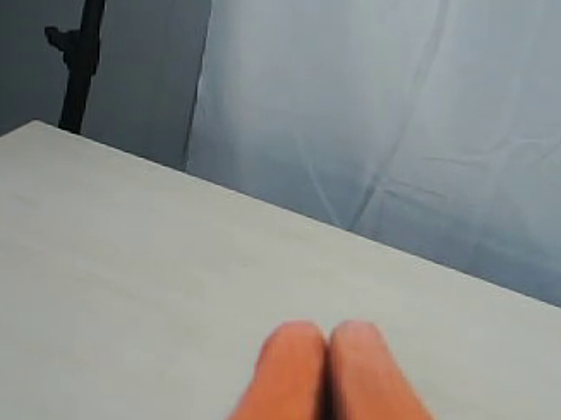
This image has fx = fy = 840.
Please compare the spot at (x=98, y=124) and the spot at (x=472, y=287) and say which is nearer to the camera.
Answer: The spot at (x=472, y=287), I think.
which is nearer, the spot at (x=462, y=402) or the spot at (x=554, y=271)
Answer: That would be the spot at (x=462, y=402).
Tell me the distance from the viewpoint to the spot at (x=67, y=141). Give it in millimeters.
Answer: 761 mm, roughly.
What's the distance to the spot at (x=488, y=222) from the camera position, in millimeters?
Answer: 759 mm or so.
From the spot at (x=462, y=402), how far is the spot at (x=400, y=199), in millimeters?
Answer: I'd say 262 mm.
